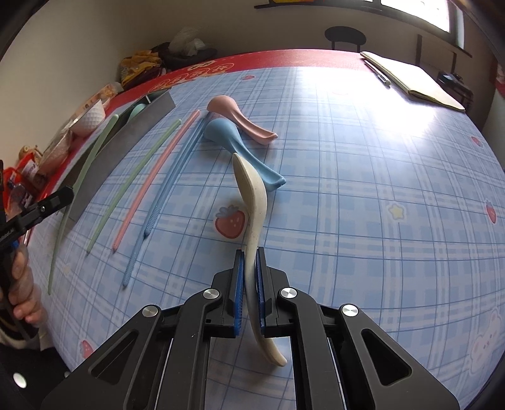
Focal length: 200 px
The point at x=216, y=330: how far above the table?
52 millimetres.

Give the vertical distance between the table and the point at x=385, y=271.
0 millimetres.

